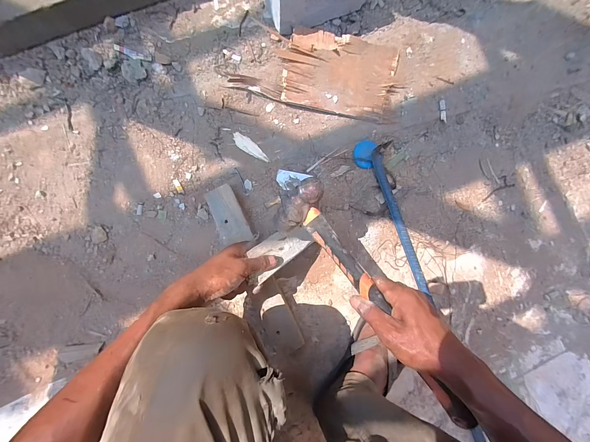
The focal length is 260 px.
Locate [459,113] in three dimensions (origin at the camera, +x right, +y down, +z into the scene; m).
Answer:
(0.332, -0.217, 0.526)

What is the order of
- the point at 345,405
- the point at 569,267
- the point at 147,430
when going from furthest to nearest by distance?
the point at 569,267, the point at 345,405, the point at 147,430

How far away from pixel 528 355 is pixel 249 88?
77.6 cm

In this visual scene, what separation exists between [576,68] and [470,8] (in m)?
0.24

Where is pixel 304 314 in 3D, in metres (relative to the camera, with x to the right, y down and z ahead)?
(0.019, 0.181, 0.507)

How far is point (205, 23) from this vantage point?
1.678 feet

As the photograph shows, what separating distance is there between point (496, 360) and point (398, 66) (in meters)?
0.62

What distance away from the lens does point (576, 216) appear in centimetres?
54.7

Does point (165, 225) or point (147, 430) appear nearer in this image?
point (147, 430)

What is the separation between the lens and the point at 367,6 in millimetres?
525

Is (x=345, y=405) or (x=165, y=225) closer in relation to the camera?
(x=345, y=405)

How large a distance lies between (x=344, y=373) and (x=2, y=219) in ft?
2.22

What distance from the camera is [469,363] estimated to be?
0.28 metres

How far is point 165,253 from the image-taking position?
499mm

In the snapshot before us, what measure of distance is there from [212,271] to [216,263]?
15 millimetres

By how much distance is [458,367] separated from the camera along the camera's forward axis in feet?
0.90

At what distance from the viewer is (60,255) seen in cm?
48.2

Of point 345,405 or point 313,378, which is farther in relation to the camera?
point 313,378

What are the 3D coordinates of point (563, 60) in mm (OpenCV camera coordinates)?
(542, -324, 526)

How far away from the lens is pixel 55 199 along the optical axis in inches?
19.21

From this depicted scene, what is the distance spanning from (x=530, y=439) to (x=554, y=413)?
0.47 meters

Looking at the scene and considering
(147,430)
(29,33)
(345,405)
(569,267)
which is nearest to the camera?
(147,430)

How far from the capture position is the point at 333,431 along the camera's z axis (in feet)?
1.27
